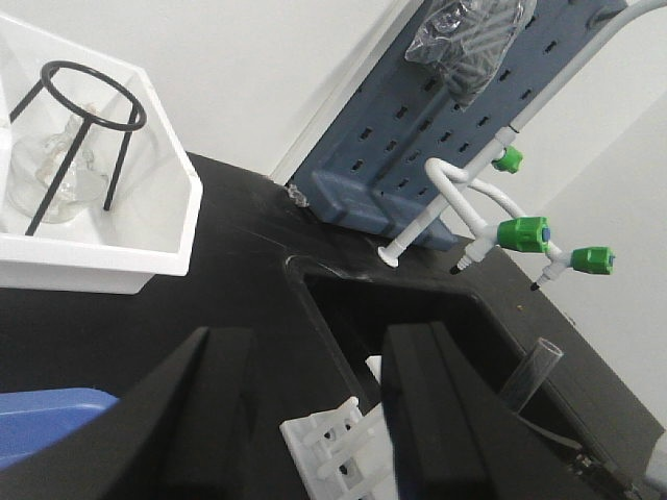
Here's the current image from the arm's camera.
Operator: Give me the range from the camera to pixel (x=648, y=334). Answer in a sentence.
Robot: The estimated depth of pixel (x=648, y=334) from the camera is 1.192 meters.
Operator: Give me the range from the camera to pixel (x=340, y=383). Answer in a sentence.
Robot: The estimated depth of pixel (x=340, y=383) from the camera is 0.546 meters.
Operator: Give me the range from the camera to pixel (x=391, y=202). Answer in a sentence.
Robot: The estimated depth of pixel (x=391, y=202) from the camera is 0.944 meters.
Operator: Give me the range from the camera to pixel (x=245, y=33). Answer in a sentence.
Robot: The estimated depth of pixel (x=245, y=33) from the camera is 0.627 meters.
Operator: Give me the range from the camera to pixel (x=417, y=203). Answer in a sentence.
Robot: The estimated depth of pixel (x=417, y=203) from the camera is 1.019 meters.
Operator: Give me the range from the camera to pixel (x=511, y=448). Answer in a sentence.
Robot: The estimated depth of pixel (x=511, y=448) from the camera is 0.076 meters.
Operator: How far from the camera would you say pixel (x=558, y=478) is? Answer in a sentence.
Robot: Pixel (x=558, y=478) has a depth from the camera of 0.070 meters.
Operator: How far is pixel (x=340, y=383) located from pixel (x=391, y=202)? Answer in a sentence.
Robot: Between pixel (x=340, y=383) and pixel (x=391, y=202), the distance is 0.463 meters.
